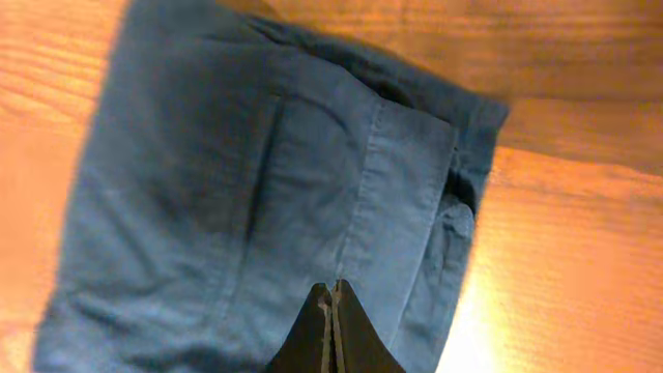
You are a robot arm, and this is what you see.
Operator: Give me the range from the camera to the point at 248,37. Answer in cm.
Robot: 21.5 cm
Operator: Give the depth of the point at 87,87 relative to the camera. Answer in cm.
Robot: 26.4 cm
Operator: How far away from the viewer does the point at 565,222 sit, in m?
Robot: 0.165 m
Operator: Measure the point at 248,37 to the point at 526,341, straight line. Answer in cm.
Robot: 23.8 cm
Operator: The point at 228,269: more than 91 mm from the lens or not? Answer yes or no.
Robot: yes
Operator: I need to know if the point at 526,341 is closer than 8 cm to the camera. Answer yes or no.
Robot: no
